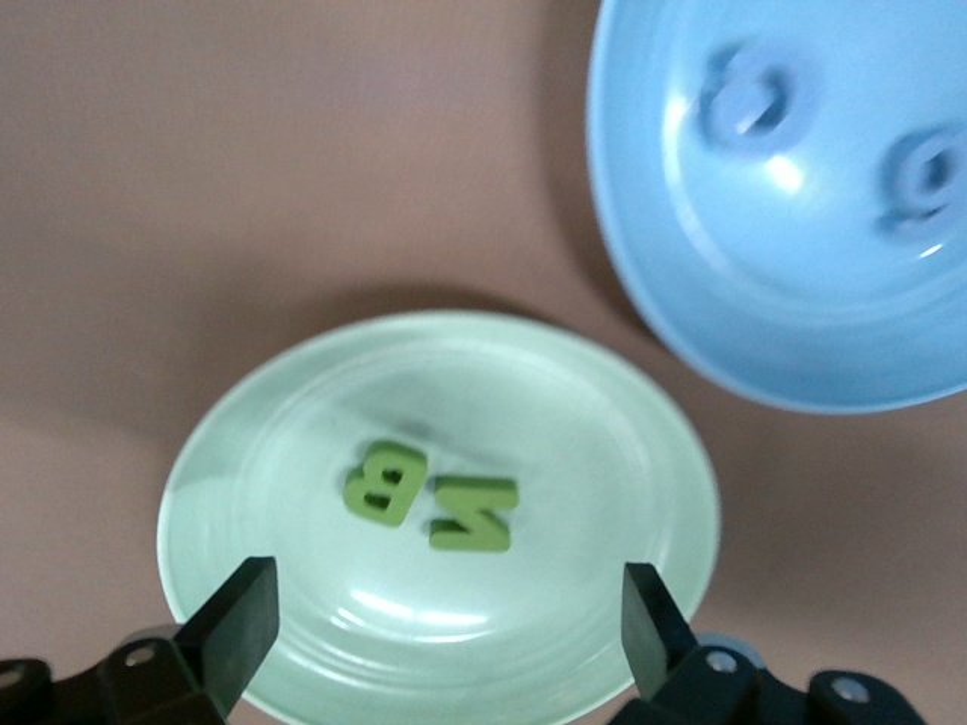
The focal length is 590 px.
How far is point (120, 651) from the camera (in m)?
0.105
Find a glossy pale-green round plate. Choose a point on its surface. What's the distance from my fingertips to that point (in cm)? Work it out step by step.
Where the fingertips would meet: at (451, 590), depth: about 16.4 cm
Glossy pale-green round plate: at (404, 630), depth: about 23.8 cm
Forward = object depth - fingertip depth = 23.8 - 16.4 = 7.4 cm
Right of the fingertips: about -2.4 cm
Down from the fingertips: about 4.5 cm
Straight-line distance = sqrt(forward^2 + right^2 + down^2) = sqrt(7.4^2 + (-2.4)^2 + 4.5^2) = 9.0 cm
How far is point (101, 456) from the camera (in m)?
0.202
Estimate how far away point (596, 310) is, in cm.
19.2
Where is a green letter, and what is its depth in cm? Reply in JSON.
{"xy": [472, 499], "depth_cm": 20.5}
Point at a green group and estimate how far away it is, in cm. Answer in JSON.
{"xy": [381, 490], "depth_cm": 20.1}
